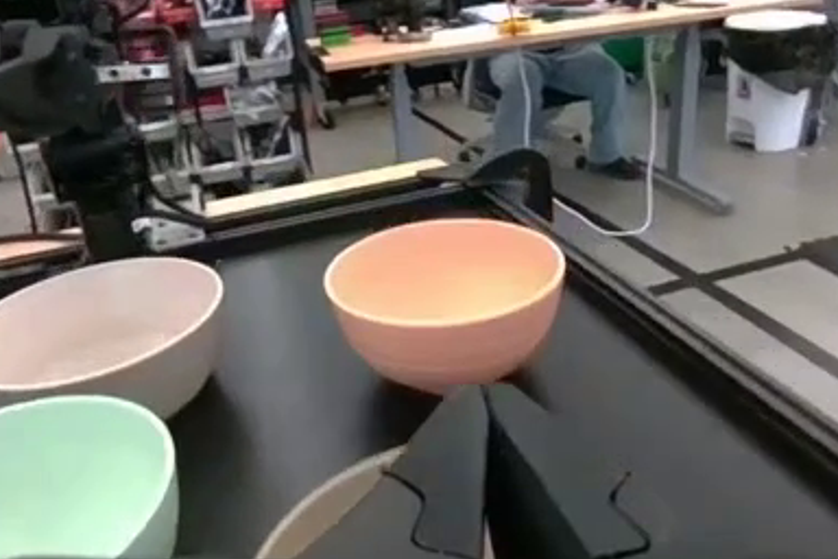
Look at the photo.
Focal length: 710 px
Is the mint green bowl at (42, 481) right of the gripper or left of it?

left

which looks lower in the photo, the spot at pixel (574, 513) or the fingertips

the spot at pixel (574, 513)

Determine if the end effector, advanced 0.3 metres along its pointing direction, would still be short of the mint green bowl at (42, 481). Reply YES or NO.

NO

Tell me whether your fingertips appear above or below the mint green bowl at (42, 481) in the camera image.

above

